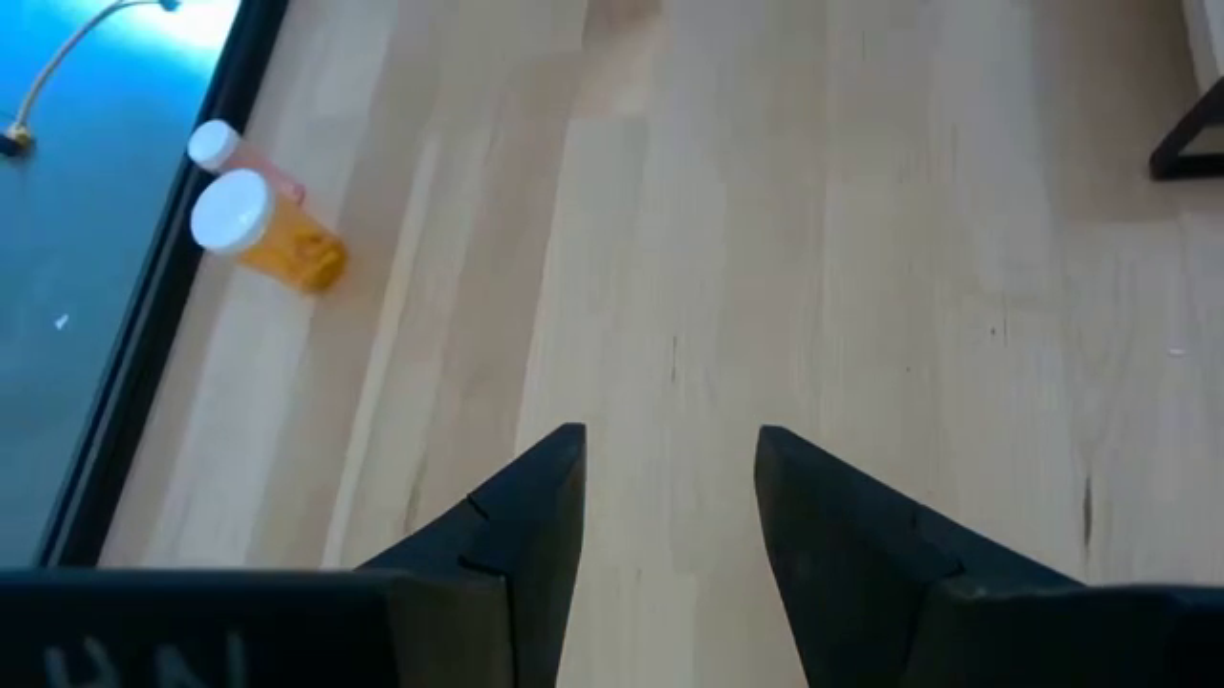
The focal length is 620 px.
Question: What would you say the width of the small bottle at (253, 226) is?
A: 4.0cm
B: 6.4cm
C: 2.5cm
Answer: A

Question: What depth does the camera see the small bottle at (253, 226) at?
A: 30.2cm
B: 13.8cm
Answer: A

